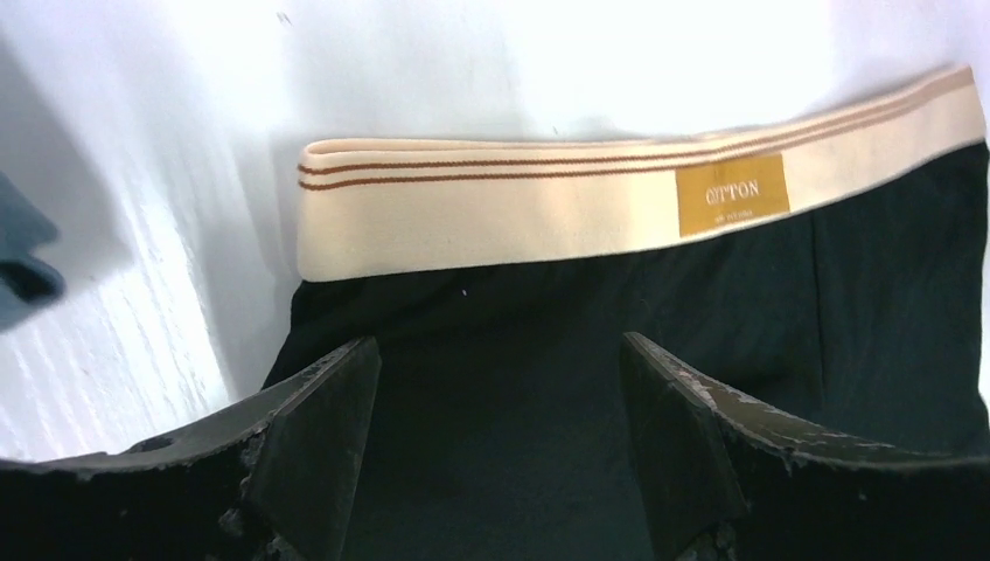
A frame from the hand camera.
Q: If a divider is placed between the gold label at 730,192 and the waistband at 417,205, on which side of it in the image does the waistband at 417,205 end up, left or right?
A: Left.
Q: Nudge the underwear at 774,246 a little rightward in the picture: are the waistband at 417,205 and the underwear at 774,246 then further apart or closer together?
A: Further apart.
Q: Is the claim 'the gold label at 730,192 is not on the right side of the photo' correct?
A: No.
